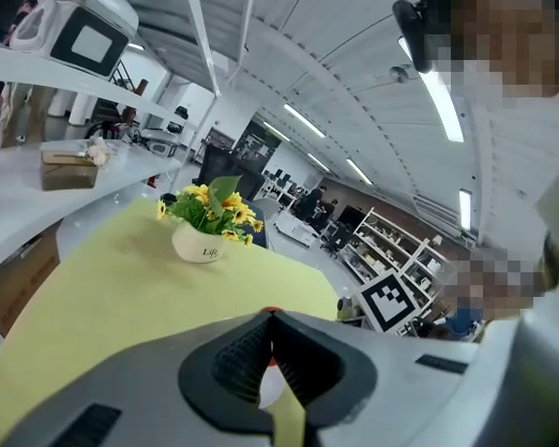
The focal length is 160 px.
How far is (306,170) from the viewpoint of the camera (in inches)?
194.10

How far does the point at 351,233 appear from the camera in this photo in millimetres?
4562

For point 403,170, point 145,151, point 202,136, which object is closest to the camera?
point 145,151

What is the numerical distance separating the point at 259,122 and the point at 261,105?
626mm

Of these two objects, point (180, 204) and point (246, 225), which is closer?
point (180, 204)

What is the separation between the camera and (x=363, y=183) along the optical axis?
5.048 meters

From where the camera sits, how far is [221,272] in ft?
1.176

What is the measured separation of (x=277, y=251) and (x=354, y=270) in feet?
9.527

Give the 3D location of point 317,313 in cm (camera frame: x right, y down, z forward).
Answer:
(11.8, 27.0, 44.5)

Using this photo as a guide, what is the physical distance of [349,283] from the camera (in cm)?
358.5

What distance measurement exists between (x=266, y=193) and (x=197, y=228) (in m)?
4.775

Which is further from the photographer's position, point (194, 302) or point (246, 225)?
point (246, 225)

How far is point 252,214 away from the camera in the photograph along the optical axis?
389 mm

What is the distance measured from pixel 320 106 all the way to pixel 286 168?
6.832 ft

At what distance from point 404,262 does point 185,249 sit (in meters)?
4.752

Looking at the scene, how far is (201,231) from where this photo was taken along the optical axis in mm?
319

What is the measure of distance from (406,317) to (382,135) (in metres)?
3.667

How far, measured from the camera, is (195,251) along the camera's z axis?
0.315 meters

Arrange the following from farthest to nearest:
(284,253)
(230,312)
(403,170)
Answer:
(403,170) > (284,253) > (230,312)

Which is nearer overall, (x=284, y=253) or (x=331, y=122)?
(x=284, y=253)

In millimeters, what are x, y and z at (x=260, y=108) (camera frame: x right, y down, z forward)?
(-546, -3680, 4625)

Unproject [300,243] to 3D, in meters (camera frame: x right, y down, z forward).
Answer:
(0.505, 0.487, 3.873)

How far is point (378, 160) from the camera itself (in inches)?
145.04
